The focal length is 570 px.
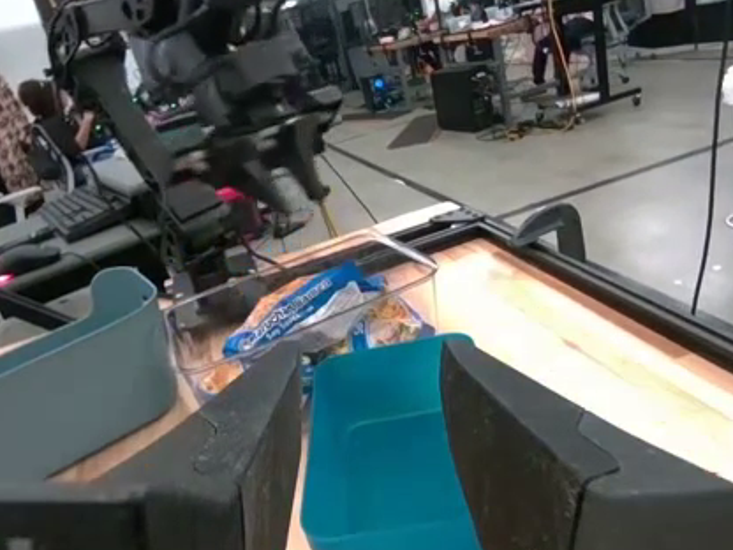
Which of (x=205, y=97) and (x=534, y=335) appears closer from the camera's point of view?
(x=205, y=97)

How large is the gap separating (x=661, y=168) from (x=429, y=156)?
1662 millimetres

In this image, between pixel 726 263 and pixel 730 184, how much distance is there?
0.796m

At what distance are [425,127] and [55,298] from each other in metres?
4.486

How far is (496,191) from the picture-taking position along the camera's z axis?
3238mm

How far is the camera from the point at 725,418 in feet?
1.333

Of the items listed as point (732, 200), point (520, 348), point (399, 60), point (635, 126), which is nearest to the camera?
point (520, 348)

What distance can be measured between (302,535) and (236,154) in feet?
0.988

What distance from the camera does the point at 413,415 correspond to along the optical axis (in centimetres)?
47.8

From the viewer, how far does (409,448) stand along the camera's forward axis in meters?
0.443

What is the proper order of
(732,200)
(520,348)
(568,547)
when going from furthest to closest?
(732,200) > (520,348) > (568,547)

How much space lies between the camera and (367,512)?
395 mm

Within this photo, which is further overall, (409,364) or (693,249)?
(693,249)

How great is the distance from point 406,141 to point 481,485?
16.081 feet

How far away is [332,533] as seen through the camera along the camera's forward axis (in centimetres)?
36.4

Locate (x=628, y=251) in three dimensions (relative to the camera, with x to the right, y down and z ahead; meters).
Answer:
(1.027, -0.096, 2.324)

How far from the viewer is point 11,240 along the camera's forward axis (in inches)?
43.10

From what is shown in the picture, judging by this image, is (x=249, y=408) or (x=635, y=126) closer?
(x=249, y=408)

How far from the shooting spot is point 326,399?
18.13 inches

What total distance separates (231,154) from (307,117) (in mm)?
83

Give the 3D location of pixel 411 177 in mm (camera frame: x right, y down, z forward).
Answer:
(293, -660, 3855)

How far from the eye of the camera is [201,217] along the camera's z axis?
0.668 meters

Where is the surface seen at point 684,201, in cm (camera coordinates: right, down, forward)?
(140.3, -32.6, 261.5)
